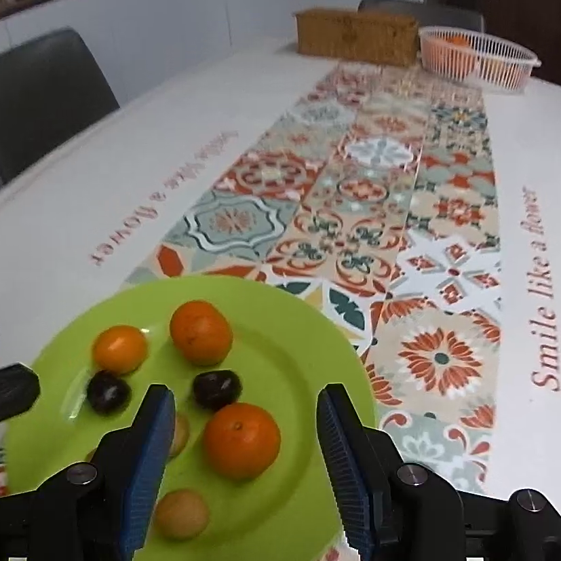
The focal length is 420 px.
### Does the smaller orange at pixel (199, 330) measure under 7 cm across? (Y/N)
Y

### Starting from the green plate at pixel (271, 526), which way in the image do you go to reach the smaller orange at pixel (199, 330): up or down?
up

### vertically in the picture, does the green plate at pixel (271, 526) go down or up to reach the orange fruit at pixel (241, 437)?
up

